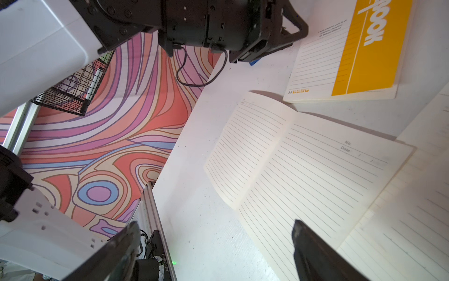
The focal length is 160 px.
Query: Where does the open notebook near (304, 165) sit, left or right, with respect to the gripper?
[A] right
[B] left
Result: A
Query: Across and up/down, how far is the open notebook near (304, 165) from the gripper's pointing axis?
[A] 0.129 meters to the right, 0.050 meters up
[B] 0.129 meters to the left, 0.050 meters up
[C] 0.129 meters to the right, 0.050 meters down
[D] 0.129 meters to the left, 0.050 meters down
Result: C
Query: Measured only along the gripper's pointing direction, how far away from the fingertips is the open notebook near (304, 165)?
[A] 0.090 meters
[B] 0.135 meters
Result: B
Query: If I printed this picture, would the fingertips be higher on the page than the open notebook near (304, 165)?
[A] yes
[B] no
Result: B
